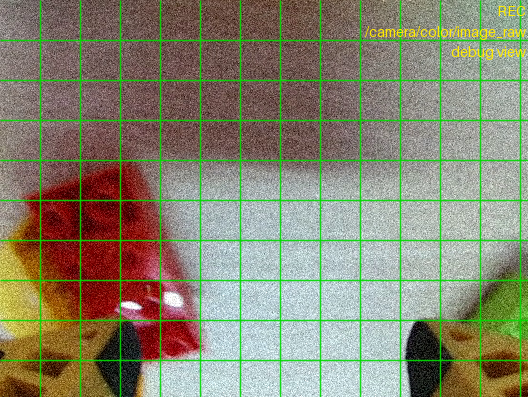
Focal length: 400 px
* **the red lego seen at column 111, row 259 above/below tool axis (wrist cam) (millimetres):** 15 up
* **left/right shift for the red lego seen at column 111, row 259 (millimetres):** 43 left
